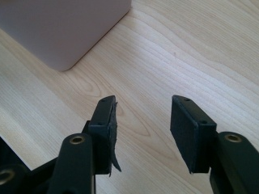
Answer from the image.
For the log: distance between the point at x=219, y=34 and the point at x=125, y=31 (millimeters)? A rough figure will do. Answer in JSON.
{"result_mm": 126}

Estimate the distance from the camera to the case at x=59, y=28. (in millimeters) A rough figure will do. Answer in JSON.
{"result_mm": 170}

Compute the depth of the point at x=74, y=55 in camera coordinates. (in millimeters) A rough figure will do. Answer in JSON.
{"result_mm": 214}

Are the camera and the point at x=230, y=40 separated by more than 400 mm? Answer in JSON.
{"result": false}

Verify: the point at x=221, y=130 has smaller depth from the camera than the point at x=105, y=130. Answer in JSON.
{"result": false}

